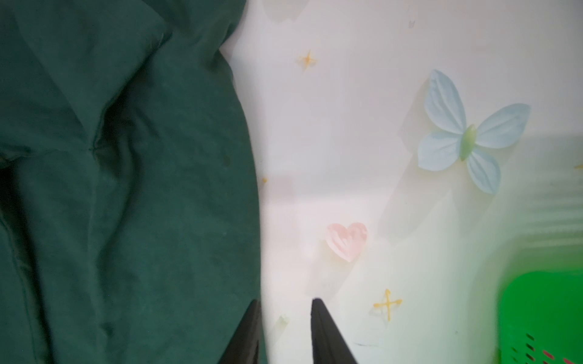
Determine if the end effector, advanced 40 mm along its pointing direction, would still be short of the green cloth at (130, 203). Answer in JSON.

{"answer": true}

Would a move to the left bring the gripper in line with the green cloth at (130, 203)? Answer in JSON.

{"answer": true}

